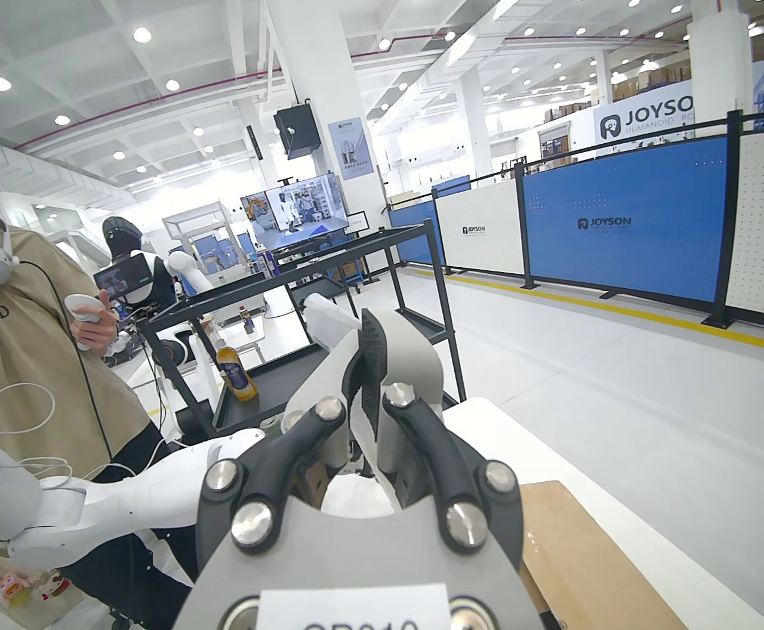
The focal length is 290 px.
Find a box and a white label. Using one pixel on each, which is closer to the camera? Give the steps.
Box: at (582, 576), depth ≈ 28.5 cm
White label: at (396, 607), depth ≈ 5.2 cm
Comparison: 5.2 < 28.5
Closer: white label
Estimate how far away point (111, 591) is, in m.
0.55
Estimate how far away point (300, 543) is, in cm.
6.0
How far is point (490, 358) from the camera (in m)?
1.95
